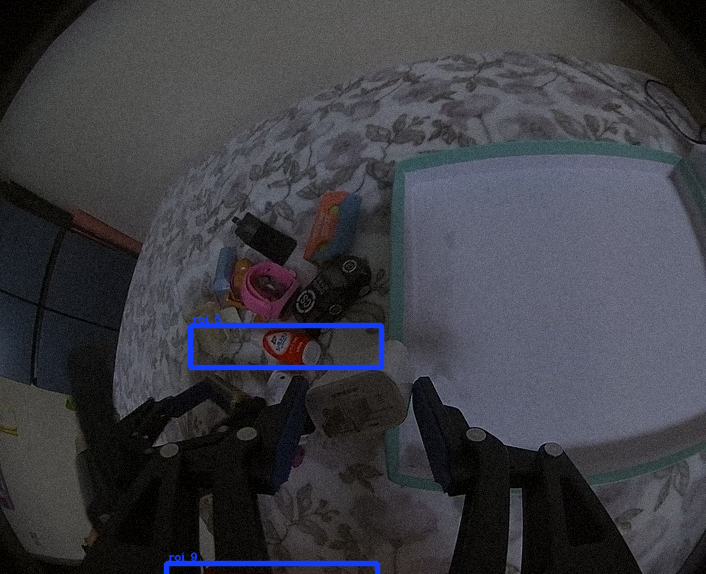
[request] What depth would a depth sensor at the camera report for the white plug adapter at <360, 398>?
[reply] It's roughly 10.3 cm from the lens.
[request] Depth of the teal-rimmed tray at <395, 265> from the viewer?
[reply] It's about 17.6 cm away.
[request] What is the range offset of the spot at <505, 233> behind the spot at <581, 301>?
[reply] Around 3.5 cm deeper.
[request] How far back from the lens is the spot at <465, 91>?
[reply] I'd estimate 21.7 cm.
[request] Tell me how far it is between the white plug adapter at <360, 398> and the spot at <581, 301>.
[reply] I get 15.3 cm.
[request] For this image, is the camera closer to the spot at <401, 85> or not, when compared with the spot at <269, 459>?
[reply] No.
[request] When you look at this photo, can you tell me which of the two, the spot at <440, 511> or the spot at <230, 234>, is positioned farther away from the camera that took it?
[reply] the spot at <230, 234>
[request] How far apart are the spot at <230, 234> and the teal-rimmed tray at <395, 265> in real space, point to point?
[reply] It's about 25.5 cm.
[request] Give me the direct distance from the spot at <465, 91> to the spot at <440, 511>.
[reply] Roughly 40.1 cm in a straight line.
